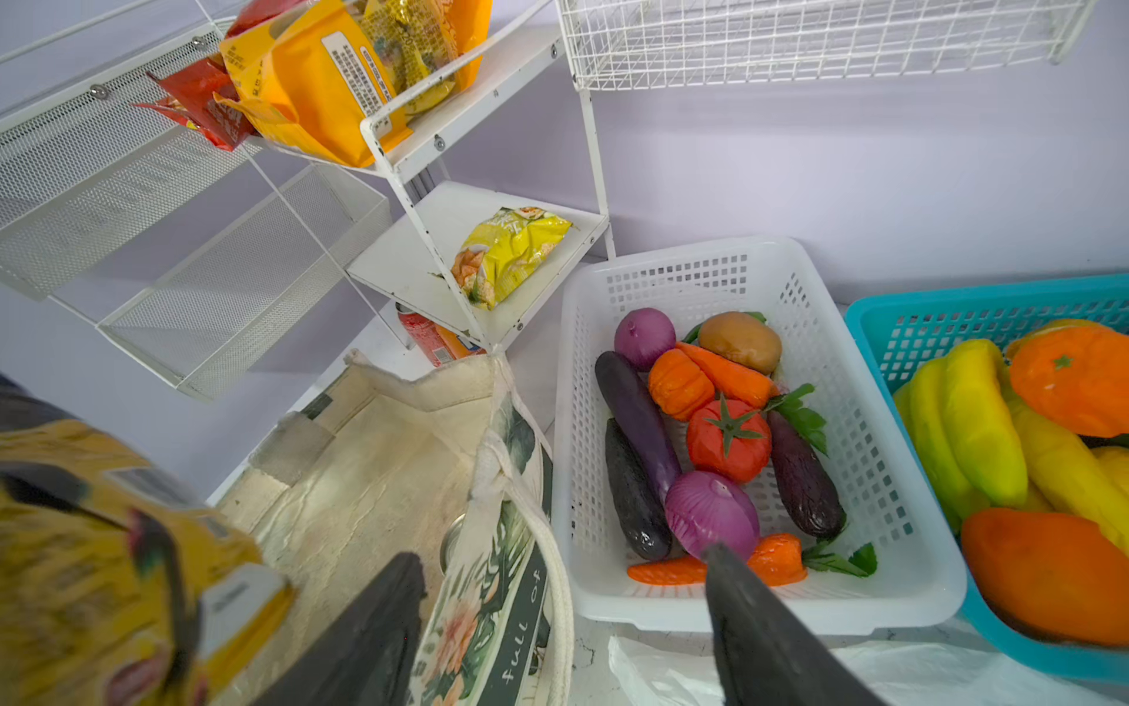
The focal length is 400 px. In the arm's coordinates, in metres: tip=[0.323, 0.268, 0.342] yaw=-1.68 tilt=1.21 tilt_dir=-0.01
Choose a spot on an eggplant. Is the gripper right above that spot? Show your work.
Eggplant: at (637, 503)
Going straight down, the gripper lands at: (646, 670)
Offset right in the image: about 0.009 m, ignoring height (the point only appears left of the landing spot because of the viewpoint)
Offset up in the image: about 0.114 m
Image right, in the arm's axes = (cos(yaw), sin(yaw)) = (cos(-1.68), sin(-1.68)) = (-0.109, -0.994)
Image up, in the arm's axes = (-sin(yaw), cos(yaw)) = (0.994, -0.109)
Move = offset right * image right + offset up * image up = 0.009 * (-0.109, -0.994) + 0.114 * (0.994, -0.109) = (0.112, -0.021) m
Target = tip + move = (0.323, 0.268) + (0.112, -0.021) = (0.435, 0.247) m
Distance to move = sqrt(0.112^2 + (-0.021)^2) = 0.114 m
Lined up (within 0.02 m)? 0.114 >= 0.02, so no
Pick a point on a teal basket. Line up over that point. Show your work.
Teal basket: at (907, 329)
Going straight down, the gripper lands at: (646, 670)
Offset right in the image: about 0.282 m
Offset up in the image: about 0.229 m
Image right, in the arm's axes = (cos(yaw), sin(yaw)) = (cos(-1.68), sin(-1.68)) = (-0.109, -0.994)
Image up, in the arm's axes = (-sin(yaw), cos(yaw)) = (0.994, -0.109)
Move = offset right * image right + offset up * image up = 0.282 * (-0.109, -0.994) + 0.229 * (0.994, -0.109) = (0.197, -0.305) m
Target = tip + move = (0.323, 0.268) + (0.197, -0.305) = (0.520, -0.037) m
Distance to move = sqrt(0.197^2 + (-0.305)^2) = 0.363 m
Lined up already (within 0.02 m)? 0.363 >= 0.02, so no
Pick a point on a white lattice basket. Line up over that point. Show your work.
White lattice basket: at (915, 33)
Going straight down, the gripper lands at: (646, 670)
Offset right in the image: about 0.190 m
Offset up in the image: about 0.213 m
Image right, in the arm's axes = (cos(yaw), sin(yaw)) = (cos(-1.68), sin(-1.68)) = (-0.109, -0.994)
Image up, in the arm's axes = (-sin(yaw), cos(yaw)) = (0.994, -0.109)
Move = offset right * image right + offset up * image up = 0.190 * (-0.109, -0.994) + 0.213 * (0.994, -0.109) = (0.191, -0.212) m
Target = tip + move = (0.323, 0.268) + (0.191, -0.212) = (0.514, 0.056) m
Distance to move = sqrt(0.191^2 + (-0.212)^2) = 0.285 m
Lined up already (within 0.02 m)? 0.285 >= 0.02, so no
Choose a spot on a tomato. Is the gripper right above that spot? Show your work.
Tomato: at (727, 432)
Going straight down, the gripper lands at: (646, 670)
Offset right in the image: about 0.099 m
Offset up in the image: about 0.158 m
Image right, in the arm's axes = (cos(yaw), sin(yaw)) = (cos(-1.68), sin(-1.68)) = (-0.109, -0.994)
Image up, in the arm's axes = (-sin(yaw), cos(yaw)) = (0.994, -0.109)
Move = offset right * image right + offset up * image up = 0.099 * (-0.109, -0.994) + 0.158 * (0.994, -0.109) = (0.146, -0.116) m
Target = tip + move = (0.323, 0.268) + (0.146, -0.116) = (0.469, 0.152) m
Distance to move = sqrt(0.146^2 + (-0.116)^2) = 0.186 m
Lined up (within 0.02 m)? 0.186 >= 0.02, so no
